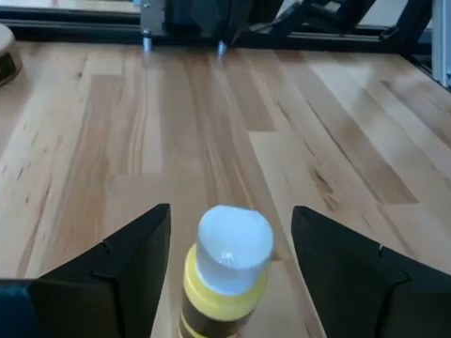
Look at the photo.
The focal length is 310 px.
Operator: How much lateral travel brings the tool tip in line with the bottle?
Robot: 0.3 centimeters to the left
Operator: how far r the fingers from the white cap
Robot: 0.3 centimeters
